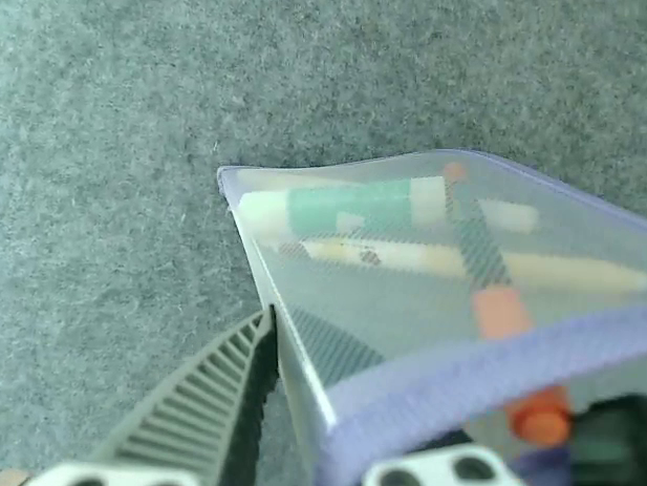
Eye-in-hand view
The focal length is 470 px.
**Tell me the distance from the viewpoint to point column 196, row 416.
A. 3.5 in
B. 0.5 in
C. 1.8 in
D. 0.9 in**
A

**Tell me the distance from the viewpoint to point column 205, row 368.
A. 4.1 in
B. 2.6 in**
A

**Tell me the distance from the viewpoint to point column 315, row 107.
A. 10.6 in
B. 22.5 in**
A

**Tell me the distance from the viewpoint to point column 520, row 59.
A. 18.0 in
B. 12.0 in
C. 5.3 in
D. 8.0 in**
B

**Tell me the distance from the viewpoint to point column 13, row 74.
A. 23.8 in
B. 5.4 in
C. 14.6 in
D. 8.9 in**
D

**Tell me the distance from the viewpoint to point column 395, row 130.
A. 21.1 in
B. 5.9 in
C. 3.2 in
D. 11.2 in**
D

